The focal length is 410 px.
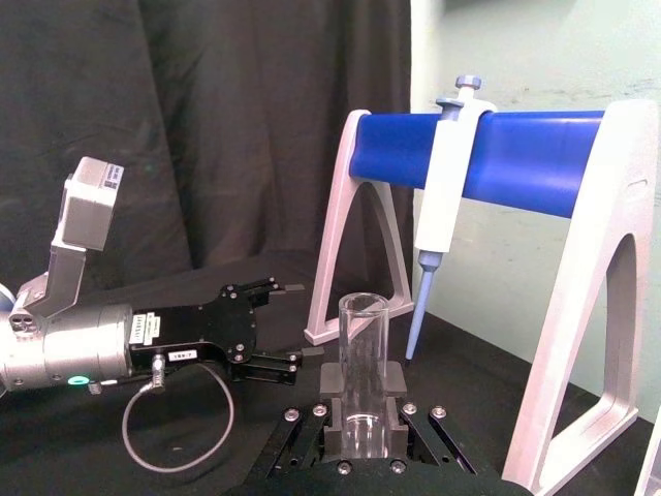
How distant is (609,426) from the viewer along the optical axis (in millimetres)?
351

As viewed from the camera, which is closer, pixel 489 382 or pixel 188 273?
pixel 489 382

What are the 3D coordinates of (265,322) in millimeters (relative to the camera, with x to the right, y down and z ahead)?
(-89, 104, 569)

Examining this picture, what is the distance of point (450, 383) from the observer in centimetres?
44.0

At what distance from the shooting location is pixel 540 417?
27.1 cm

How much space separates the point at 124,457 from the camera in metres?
0.355

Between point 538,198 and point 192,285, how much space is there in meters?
0.568

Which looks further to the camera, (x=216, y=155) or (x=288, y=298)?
(x=216, y=155)

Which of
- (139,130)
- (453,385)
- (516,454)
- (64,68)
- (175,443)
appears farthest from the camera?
(139,130)

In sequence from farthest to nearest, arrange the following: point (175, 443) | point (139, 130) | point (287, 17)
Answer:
point (287, 17) > point (139, 130) > point (175, 443)

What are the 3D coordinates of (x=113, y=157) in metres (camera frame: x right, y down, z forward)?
(-0.336, -0.141, 0.626)

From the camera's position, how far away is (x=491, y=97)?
2.380ft

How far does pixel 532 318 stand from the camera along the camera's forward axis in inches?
30.25

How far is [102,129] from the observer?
60.7 cm

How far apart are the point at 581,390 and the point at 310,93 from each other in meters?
0.635

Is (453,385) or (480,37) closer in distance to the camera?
(453,385)

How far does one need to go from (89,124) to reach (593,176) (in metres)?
0.640

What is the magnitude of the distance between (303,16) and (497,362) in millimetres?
646

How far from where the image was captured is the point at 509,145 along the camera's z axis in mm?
300

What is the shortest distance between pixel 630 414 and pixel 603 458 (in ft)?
0.162

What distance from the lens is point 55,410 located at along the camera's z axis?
0.411 m

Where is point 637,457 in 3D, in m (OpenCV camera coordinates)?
(0.259, 0.176, 0.340)

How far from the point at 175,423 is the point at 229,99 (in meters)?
0.531
